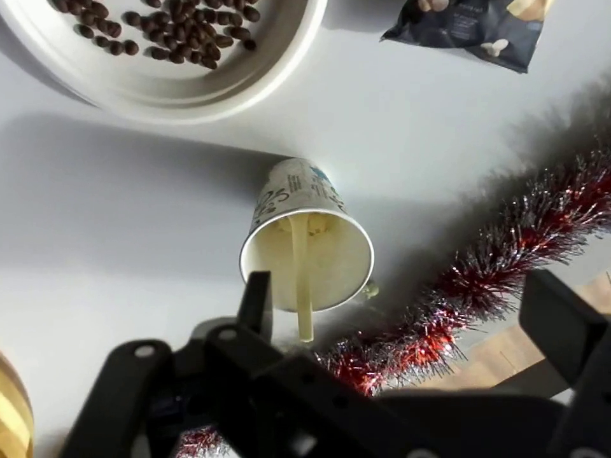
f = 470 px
- Judging by depth only, is pixel (606,437) nearer to the viewer than pixel (442,283)? Answer in JSON.
- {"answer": true}
- Give me the depth of pixel (582,388). Use cm. No need to be exact. Answer in JSON.
- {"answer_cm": 9}
- the depth at pixel (456,364)? Use cm. No need to be exact. Answer in JSON.
- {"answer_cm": 51}
- Which object lies further away from the lens, pixel (481,63) or pixel (413,380)? Answer in JSON.
- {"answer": "pixel (413,380)"}
- How far away from the viewer does pixel (559,56) sit? Use cm. No need to be exact. Answer in JSON.
- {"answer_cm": 37}
- Tell me the distance between pixel (582,388) and pixel (481,63). Use cm. No need to be exact. Answer in JSON.
- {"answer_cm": 33}
